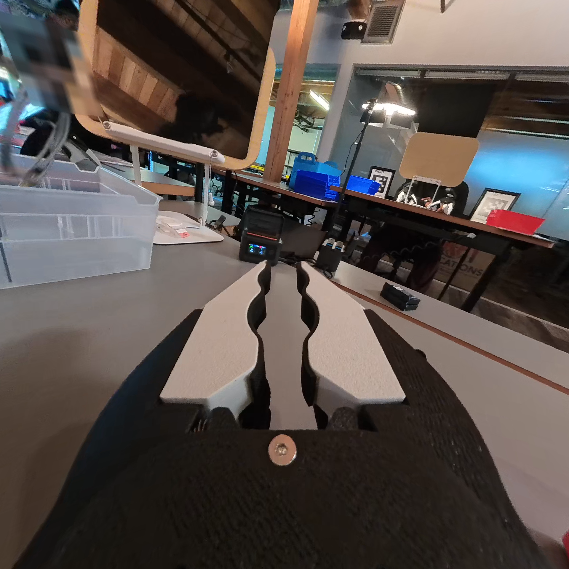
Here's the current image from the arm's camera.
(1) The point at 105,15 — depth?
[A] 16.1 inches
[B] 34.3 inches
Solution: [A] 16.1 inches
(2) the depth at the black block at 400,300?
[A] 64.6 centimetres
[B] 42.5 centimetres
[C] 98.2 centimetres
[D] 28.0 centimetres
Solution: [B] 42.5 centimetres
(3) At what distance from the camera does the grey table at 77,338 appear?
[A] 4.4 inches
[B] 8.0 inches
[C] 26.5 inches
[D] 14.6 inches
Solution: [B] 8.0 inches
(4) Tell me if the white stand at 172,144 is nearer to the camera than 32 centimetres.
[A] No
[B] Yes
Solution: [A] No
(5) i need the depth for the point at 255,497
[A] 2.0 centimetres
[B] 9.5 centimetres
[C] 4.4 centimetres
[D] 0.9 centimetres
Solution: [C] 4.4 centimetres
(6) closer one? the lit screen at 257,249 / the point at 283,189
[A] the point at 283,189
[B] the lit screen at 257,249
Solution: [B] the lit screen at 257,249
